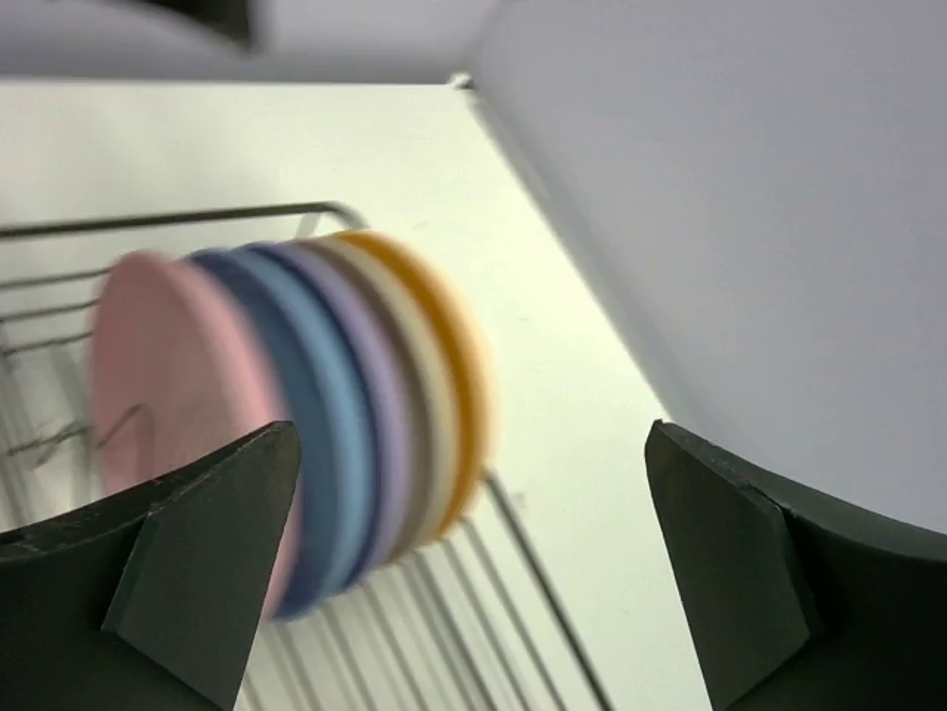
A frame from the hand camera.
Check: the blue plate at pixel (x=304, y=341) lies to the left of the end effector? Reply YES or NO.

YES

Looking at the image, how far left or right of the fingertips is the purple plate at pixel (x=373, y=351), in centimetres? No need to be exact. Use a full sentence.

Lining my fingers up with the purple plate at pixel (x=373, y=351) takes a sideways move of 4cm to the left.

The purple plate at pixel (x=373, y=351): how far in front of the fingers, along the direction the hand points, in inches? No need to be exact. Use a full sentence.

Along the tool axis, the purple plate at pixel (x=373, y=351) sits beyond the tool tip by 3in.

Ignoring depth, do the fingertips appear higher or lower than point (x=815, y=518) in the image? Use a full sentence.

In the image, the fingertips appear higher than point (x=815, y=518).

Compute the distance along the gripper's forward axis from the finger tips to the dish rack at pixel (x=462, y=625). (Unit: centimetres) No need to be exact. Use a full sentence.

The remaining forward travel before the fingers are even with the dish rack at pixel (x=462, y=625) is 5cm.

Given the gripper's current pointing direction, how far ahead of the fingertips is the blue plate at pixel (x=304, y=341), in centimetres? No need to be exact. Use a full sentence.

The forward offset of the blue plate at pixel (x=304, y=341) from the gripper's fingertips along the tool axis is 8cm.

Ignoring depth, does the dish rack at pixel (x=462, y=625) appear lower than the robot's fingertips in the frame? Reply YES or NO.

YES.

